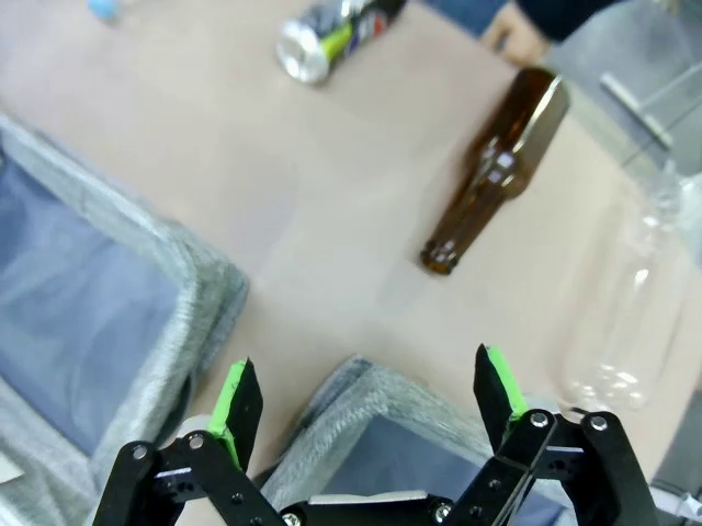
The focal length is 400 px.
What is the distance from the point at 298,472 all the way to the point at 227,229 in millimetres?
175

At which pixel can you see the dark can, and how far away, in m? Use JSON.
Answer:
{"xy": [329, 31], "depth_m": 0.249}

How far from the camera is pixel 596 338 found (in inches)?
12.00

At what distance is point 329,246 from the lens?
28.4 cm

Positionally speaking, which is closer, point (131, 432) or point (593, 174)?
point (131, 432)

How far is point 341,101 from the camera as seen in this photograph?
296 mm

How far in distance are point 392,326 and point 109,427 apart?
226mm

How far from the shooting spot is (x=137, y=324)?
25.6 cm

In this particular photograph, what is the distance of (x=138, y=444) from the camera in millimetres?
91

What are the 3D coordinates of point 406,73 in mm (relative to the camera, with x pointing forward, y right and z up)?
(306, 46, 164)

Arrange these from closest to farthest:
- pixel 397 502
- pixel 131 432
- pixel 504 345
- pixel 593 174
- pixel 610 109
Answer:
pixel 397 502, pixel 131 432, pixel 504 345, pixel 593 174, pixel 610 109

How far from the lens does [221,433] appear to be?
0.102 metres

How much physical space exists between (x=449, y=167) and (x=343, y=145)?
84mm

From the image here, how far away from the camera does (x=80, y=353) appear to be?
0.248 m

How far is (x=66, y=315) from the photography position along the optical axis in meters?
0.249

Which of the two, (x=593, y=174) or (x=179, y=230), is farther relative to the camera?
(x=593, y=174)

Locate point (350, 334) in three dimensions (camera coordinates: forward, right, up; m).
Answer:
(0.279, -0.001, -0.045)

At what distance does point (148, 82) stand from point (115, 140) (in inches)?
2.23
